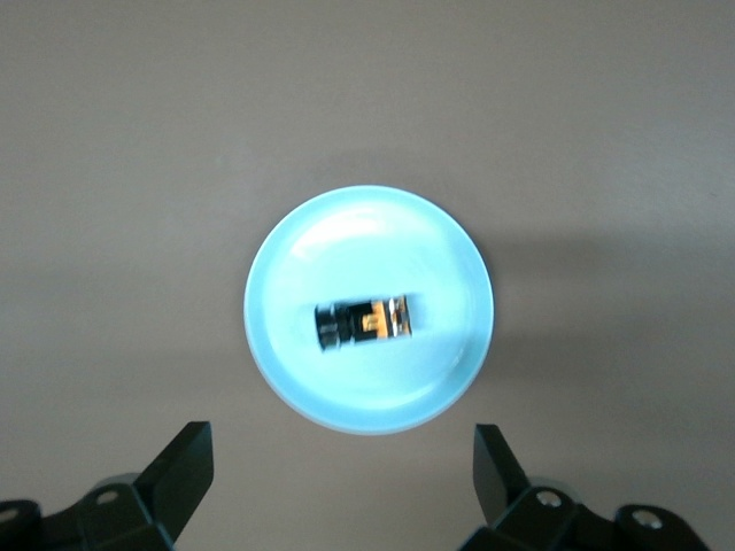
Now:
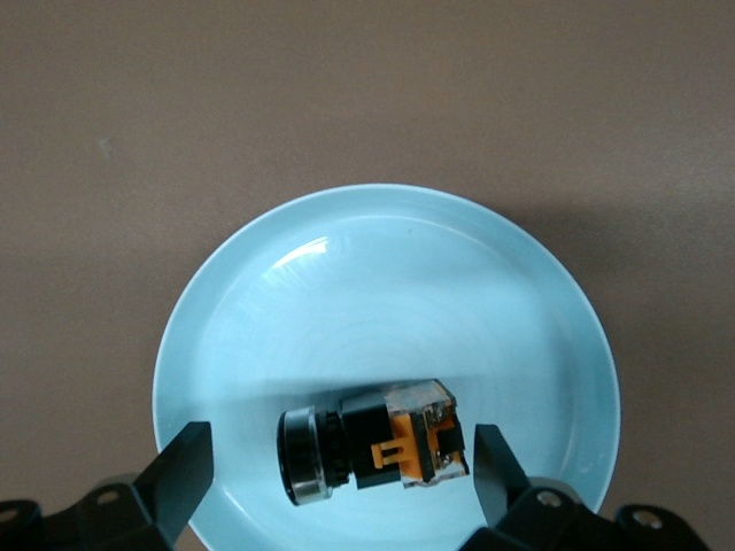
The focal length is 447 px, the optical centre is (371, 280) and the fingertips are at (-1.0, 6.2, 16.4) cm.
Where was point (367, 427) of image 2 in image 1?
[360, 310]
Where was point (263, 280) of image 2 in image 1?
[306, 238]
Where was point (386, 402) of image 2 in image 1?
[371, 298]
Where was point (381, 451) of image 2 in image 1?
[367, 321]
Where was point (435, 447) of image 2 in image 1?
[395, 320]
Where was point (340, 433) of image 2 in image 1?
[346, 315]
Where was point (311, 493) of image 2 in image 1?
[331, 343]
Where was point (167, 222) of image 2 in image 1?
[252, 204]
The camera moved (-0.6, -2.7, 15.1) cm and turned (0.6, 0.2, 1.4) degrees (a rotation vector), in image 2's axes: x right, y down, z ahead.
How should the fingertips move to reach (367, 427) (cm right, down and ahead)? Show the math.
Same point in image 1: (360, 310)
Lens distortion: small
With the camera's turn undone = (360, 310) rotated by (-0.6, -0.2, -1.4) degrees = (359, 315)
Disparity in y = 315 - 427 = -112 px
Pixels from centre = 315 - 280 = 35 px
Depth = (focal length * move down - pixels from centre * move ahead) / disparity = (447 * (-2.7) - 35 * 15.1) / (-112) = (-1206.9 - 528.5) / (-112) = -1735.4 / (-112) = 15.5 cm
Right of the camera = (x - centre x) * depth / focal length = (367 - 371) * 15.5 / 447 = -0.1 cm
Down from the camera = (y - centre y) * depth / focal length = (427 - 280) * 15.5 / 447 = 5.1 cm
From the fingertips = (right, down, depth) - fingertips = (-0.1, 5.1, 15.5) - (-1.0, 6.2, 16.4) = (0.9, -1.1, -0.9) cm
Between the fingers? maybe
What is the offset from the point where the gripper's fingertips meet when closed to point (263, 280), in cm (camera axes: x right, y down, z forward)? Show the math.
Same point in image 1: (306, 238)
Lens distortion: small
With the camera's turn undone = (306, 238) rotated by (-0.6, -0.2, -1.4) degrees = (304, 244)
Disparity in x = 304 - 263 = 41 px
Pixels from centre = 304 - 371 = -67 px
Depth = (focal length * move right - pixels from centre * move ahead) / disparity = (447 * (-0.6) - (-67) * 15.1) / 41 = (-268.2 - (-1011.7)) / 41 = 743.5 / 41 = 18.1 cm
Right of the camera = (x - centre x) * depth / focal length = (263 - 371) * 18.1 / 447 = -4.4 cm
Down from the camera = (y - centre y) * depth / focal length = (280 - 280) * 18.1 / 447 = 0.0 cm
From the fingertips = (right, down, depth) - fingertips = (-4.4, 0.0, 18.1) - (-1.0, 6.2, 16.4) = (-3.4, -6.2, 1.7) cm
Between the fingers? no
